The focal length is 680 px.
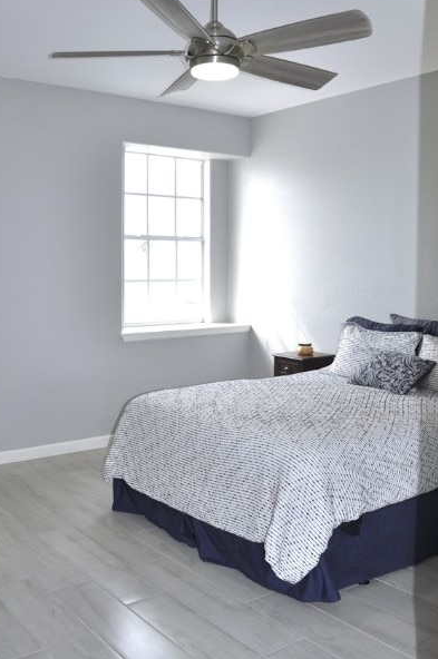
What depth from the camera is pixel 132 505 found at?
3.87 m

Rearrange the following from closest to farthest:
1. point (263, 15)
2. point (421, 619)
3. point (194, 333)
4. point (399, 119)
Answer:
1. point (421, 619)
2. point (263, 15)
3. point (399, 119)
4. point (194, 333)

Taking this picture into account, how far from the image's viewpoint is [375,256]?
5018 mm

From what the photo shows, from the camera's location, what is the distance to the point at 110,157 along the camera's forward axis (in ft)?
17.0

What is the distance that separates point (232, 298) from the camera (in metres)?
6.33

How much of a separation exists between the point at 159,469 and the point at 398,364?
61.6 inches

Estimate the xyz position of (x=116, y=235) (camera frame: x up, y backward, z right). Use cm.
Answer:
(74, -527, -80)

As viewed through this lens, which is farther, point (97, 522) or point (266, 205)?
point (266, 205)

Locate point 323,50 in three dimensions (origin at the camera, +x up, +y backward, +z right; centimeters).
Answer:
(168, -403, 63)

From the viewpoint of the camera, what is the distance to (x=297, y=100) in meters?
5.34

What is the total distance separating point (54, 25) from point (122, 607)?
294 cm

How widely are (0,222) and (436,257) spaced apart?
9.85ft

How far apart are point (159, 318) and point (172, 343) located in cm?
34

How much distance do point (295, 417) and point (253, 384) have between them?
0.85 m

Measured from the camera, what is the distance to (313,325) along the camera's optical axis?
5.56 metres

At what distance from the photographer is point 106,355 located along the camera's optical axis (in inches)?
209

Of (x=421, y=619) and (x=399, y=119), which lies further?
(x=399, y=119)

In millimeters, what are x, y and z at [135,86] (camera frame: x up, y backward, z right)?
(1778, -4859, -610)

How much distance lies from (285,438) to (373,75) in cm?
279

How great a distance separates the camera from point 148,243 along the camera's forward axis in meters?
5.83

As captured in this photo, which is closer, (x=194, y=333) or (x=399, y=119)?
(x=399, y=119)

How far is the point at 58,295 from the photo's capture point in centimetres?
500

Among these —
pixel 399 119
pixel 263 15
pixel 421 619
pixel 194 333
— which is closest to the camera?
pixel 421 619
